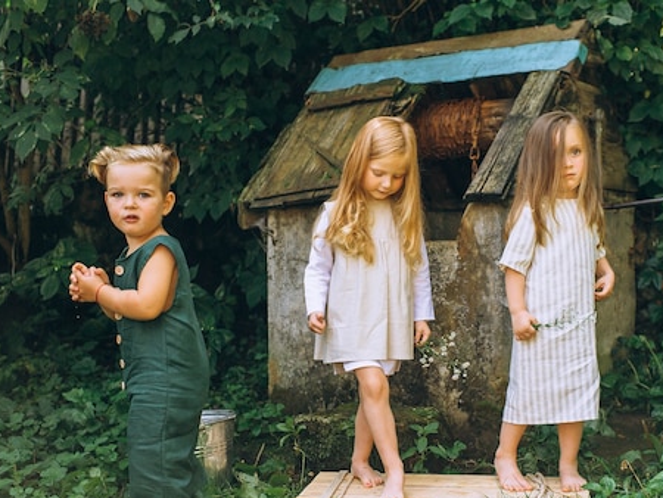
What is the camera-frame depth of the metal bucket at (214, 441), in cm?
366.4
